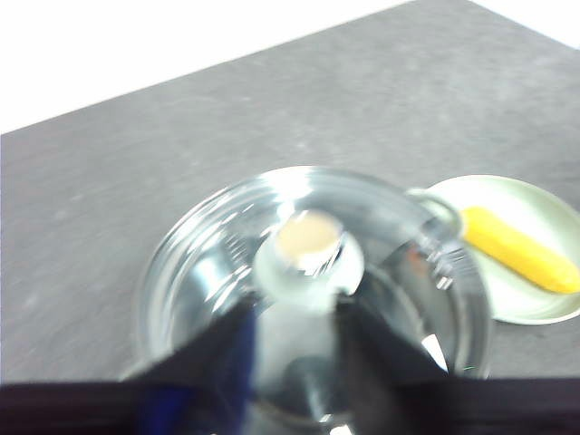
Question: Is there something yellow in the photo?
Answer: Yes, on the pale green dish.

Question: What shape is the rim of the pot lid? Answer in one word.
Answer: Round

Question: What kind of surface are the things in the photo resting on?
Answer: They are on a flat grey surface.

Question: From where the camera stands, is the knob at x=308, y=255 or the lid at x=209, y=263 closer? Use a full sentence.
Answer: Of the knob at x=308, y=255 and the lid at x=209, y=263, the camera is closer to the knob.

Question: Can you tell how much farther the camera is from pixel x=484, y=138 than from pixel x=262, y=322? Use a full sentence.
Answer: Taking pixel x=262, y=322 as the reference, pixel x=484, y=138 is farther away by 32.0 cm.

